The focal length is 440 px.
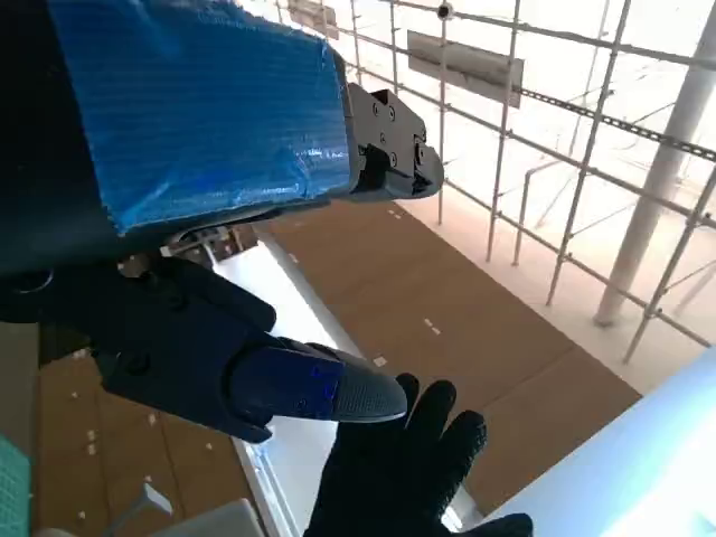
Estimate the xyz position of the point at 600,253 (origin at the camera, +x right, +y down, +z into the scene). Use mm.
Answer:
(1412, -104, 2527)

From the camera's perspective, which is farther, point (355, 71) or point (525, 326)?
point (355, 71)

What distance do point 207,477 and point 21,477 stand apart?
1.445 metres

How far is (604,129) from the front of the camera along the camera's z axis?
232.2 centimetres

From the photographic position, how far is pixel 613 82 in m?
2.210

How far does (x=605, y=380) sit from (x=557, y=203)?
1.263 m

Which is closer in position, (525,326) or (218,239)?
(525,326)

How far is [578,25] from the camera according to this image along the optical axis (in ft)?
7.341

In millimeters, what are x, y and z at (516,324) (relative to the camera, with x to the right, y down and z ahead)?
(769, 259, 2111)

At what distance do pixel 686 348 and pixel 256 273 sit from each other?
2729 millimetres

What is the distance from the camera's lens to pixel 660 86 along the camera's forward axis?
2.058 metres

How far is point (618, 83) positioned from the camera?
219.6 cm

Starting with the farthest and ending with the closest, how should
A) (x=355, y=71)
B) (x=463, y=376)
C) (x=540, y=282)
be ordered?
(x=355, y=71), (x=540, y=282), (x=463, y=376)

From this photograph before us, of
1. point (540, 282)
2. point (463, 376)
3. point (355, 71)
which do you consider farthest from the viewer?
point (355, 71)

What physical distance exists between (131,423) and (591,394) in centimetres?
202.9

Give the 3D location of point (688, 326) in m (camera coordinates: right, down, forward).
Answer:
(1.728, 0.285, 2.260)

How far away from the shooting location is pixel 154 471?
72.06 inches

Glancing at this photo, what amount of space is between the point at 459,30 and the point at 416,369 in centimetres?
219.2

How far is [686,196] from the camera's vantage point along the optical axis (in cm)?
215.8

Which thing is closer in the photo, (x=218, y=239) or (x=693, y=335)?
(x=693, y=335)

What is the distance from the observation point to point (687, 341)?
2.266 meters

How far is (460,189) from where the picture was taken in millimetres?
3155

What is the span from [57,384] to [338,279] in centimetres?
156.9
